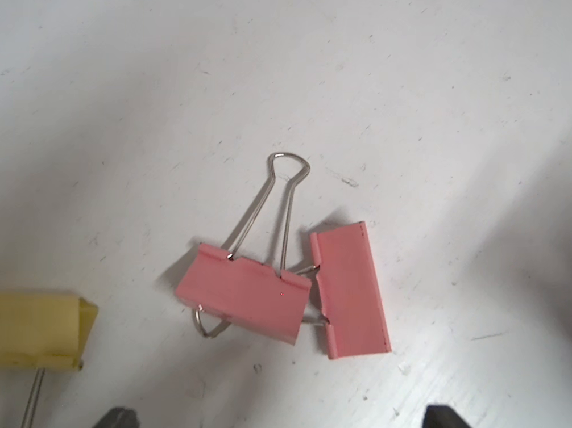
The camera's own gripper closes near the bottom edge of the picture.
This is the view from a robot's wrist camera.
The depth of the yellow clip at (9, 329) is 6 inches.
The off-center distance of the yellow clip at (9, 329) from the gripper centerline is 4 inches left.
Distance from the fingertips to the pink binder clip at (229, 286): 3 inches.
